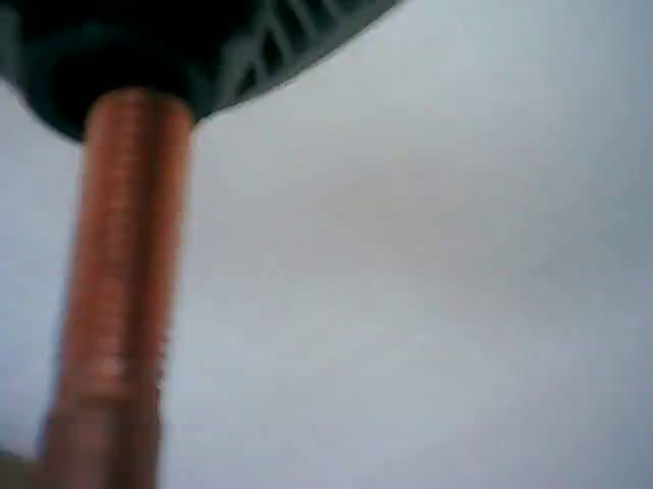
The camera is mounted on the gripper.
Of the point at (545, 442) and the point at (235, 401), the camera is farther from the point at (235, 401).
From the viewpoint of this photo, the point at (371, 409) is 21.8 cm away.
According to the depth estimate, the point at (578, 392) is 21.0 cm from the camera.
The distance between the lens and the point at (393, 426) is 21.1 cm.
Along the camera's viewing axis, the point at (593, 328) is 23.2 cm out.
